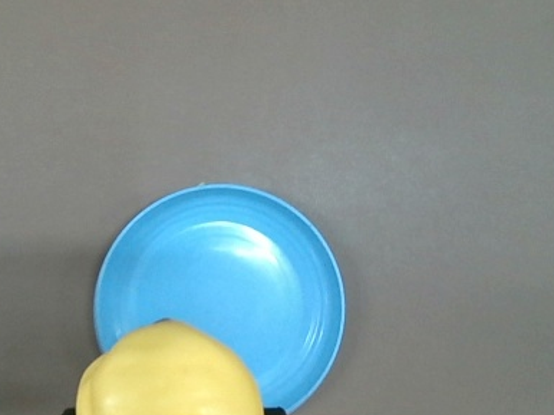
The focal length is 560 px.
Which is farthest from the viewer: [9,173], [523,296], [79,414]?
[523,296]

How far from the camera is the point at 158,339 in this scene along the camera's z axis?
0.138 meters

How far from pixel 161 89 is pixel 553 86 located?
1.055 feet

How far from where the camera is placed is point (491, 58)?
1.581ft

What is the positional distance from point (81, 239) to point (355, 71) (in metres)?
0.265

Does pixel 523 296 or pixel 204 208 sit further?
pixel 523 296

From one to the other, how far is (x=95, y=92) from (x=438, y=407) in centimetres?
38.5

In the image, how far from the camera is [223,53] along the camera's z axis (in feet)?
1.511

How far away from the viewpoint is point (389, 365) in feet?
1.529

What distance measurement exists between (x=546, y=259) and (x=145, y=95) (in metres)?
0.356

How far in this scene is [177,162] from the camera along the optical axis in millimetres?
454

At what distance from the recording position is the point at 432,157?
475 mm

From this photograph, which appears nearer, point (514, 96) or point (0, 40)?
point (0, 40)

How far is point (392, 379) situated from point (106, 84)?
1.115 feet

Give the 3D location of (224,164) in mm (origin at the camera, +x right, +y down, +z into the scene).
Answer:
(-44, -35, 458)

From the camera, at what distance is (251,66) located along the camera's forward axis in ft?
1.518

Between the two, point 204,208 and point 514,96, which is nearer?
point 204,208

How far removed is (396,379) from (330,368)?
0.182ft

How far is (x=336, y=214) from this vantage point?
0.466 m

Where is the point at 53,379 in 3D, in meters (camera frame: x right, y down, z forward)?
(-0.185, 0.143, 0.438)

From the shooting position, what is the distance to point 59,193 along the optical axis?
1.457ft

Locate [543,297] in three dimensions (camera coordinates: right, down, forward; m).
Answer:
(0.218, 0.075, 0.480)

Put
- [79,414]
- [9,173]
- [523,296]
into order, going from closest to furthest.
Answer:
[79,414], [9,173], [523,296]
